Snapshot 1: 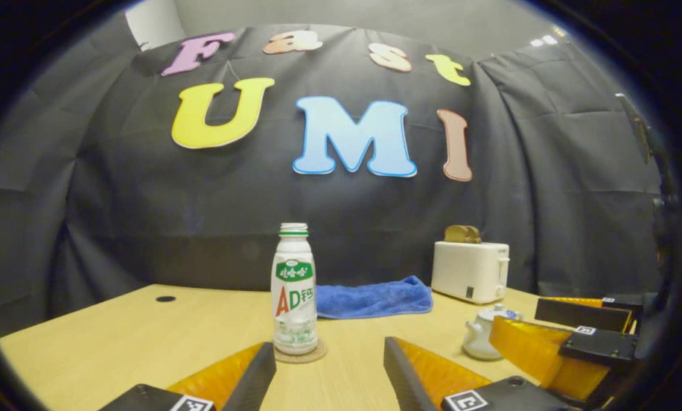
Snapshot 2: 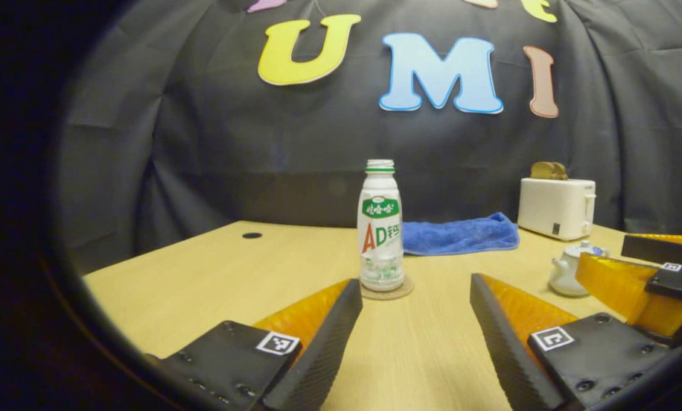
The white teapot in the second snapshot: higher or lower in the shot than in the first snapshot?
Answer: higher
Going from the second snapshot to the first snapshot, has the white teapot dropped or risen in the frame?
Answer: dropped
